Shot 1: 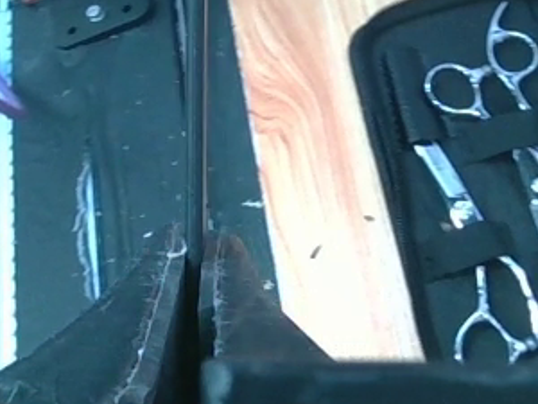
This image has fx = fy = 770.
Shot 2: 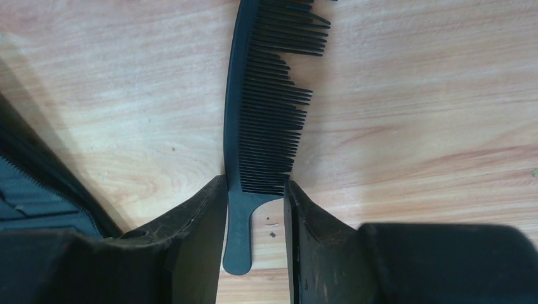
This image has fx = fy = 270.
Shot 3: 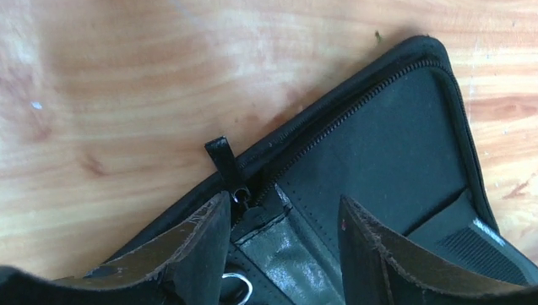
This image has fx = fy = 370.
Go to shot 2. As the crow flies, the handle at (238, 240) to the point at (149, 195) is 65mm.
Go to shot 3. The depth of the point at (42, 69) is 113mm.
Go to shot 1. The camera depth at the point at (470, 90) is 373mm.
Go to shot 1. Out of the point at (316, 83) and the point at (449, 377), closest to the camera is the point at (449, 377).
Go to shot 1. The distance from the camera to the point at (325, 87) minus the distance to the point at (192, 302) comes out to 305mm.
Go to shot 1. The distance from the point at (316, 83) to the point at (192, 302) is 320mm.
